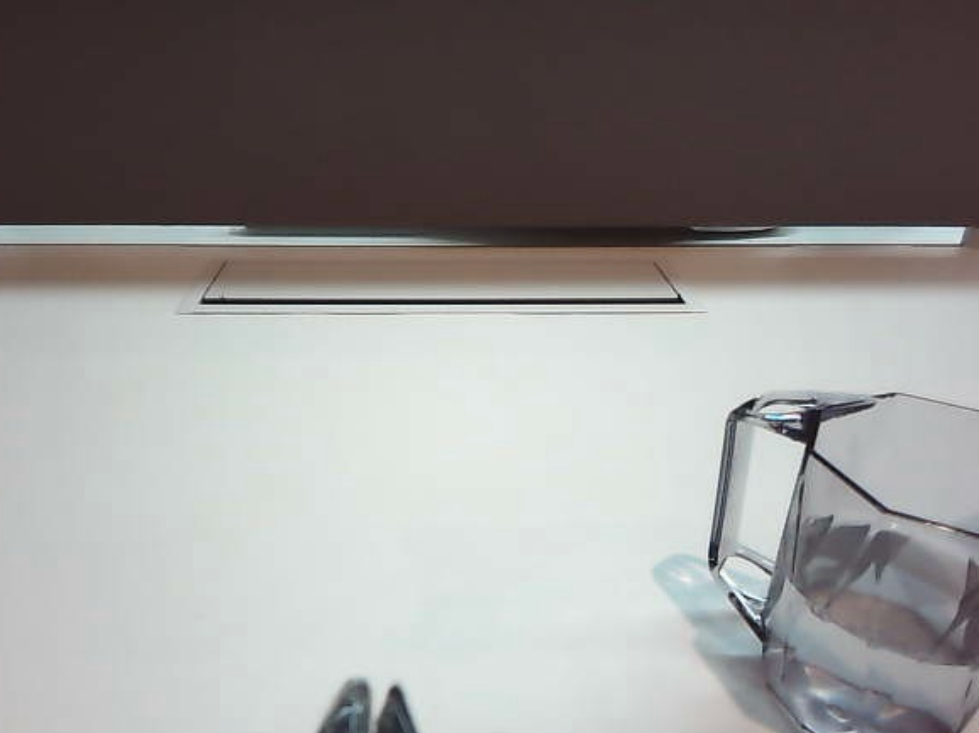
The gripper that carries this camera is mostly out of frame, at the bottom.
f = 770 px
**Question:** 70 mm forward along the gripper axis — would that still leave it short of the mug? (yes/no)
**Answer:** yes

**Question:** Is the mug located at the right of the gripper, in this picture? (yes/no)
**Answer:** yes

